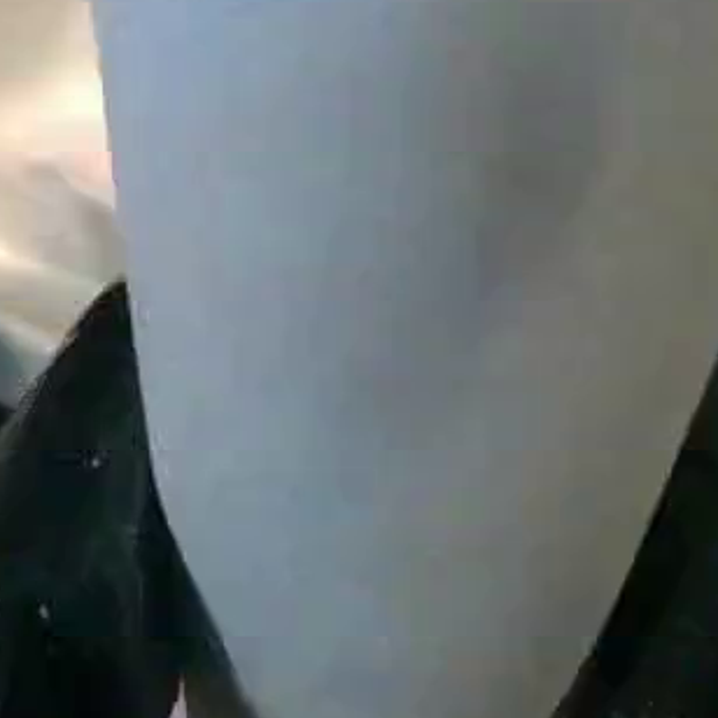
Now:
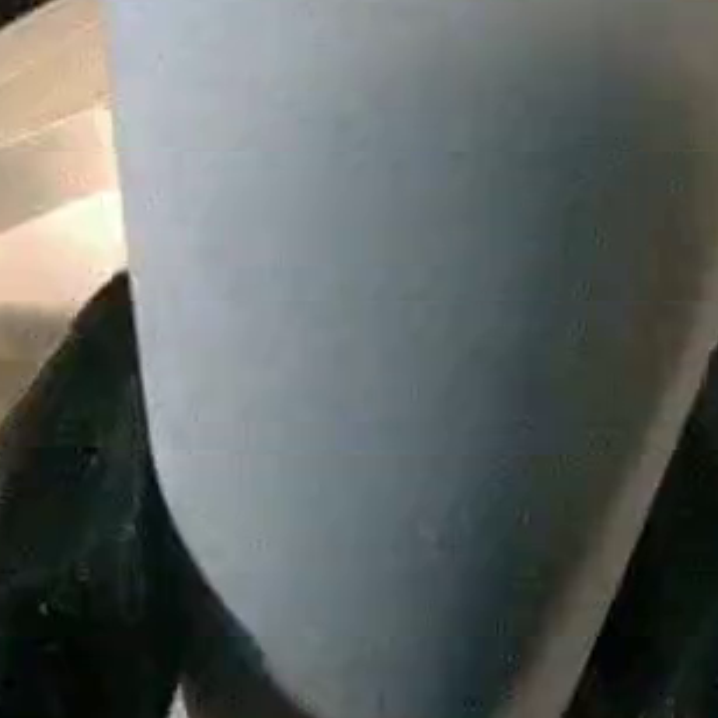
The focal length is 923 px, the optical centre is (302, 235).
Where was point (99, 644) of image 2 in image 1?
on the gripper
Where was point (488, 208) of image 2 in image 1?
moved
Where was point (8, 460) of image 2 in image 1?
on the gripper
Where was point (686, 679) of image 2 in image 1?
on the gripper
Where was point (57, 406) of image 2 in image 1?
on the gripper
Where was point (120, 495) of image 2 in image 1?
on the gripper
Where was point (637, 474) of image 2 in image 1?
on the gripper
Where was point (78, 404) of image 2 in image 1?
on the gripper
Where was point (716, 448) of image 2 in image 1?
on the gripper
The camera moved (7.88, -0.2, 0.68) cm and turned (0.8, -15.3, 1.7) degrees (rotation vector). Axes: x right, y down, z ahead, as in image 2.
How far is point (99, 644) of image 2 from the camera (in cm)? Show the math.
In image 1: it moves with the camera, so can't triangulate
Depth by eye ≈ 6.5 cm
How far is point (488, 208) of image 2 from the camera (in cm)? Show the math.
In image 1: it moved, so can't triangulate
Depth by eye ≈ 4.9 cm
